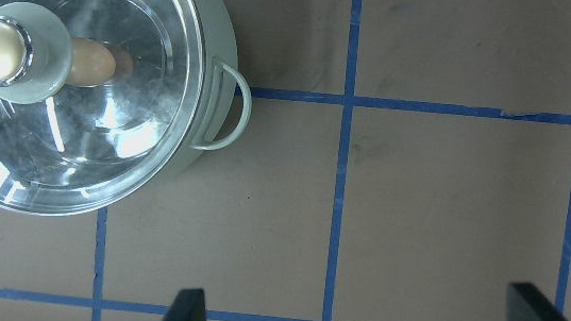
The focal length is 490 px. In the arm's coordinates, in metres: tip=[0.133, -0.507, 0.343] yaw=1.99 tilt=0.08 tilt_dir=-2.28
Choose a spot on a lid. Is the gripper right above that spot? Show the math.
Lid: at (89, 62)
Where the gripper would land: (340, 165)
Offset right in the image ≈ -0.211 m
Offset up in the image ≈ 0.102 m
Image right, in the arm's axes = (cos(yaw), sin(yaw)) = (cos(1.99), sin(1.99)) = (-0.407, 0.913)
Image up, in the arm's axes = (-sin(yaw), cos(yaw)) = (-0.913, -0.407)
Move = offset right × image right + offset up × image up = -0.211 × (-0.407, 0.913) + 0.102 × (-0.913, -0.407) = (-0.007, -0.234) m
Goal = tip + move = (0.133, -0.507) + (-0.007, -0.234) = (0.126, -0.741) m
Distance to move = √((-0.007)² + (-0.234)²) = 0.234 m
Lined up (within 0.02 m)? 0.234 ≥ 0.02, so no
